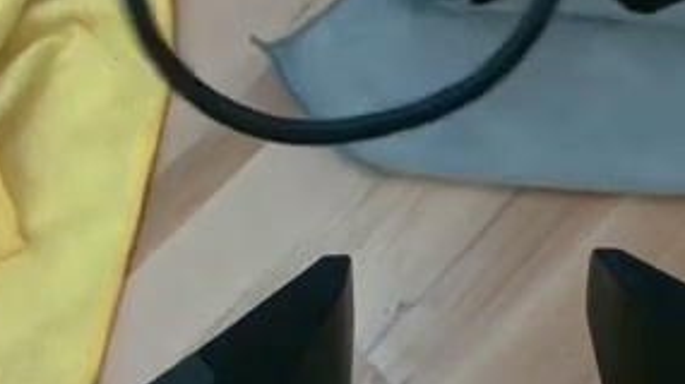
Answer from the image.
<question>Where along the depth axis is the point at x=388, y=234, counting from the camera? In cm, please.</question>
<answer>32.1 centimetres</answer>
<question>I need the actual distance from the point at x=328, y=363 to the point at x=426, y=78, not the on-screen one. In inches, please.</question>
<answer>10.2 inches</answer>
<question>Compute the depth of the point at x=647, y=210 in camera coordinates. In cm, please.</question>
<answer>29.9 centimetres</answer>
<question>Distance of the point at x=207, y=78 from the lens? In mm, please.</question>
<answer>369 millimetres</answer>
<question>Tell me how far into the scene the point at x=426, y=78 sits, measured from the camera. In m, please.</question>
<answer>0.333 metres</answer>
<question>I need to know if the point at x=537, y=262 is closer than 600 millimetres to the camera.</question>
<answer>Yep</answer>
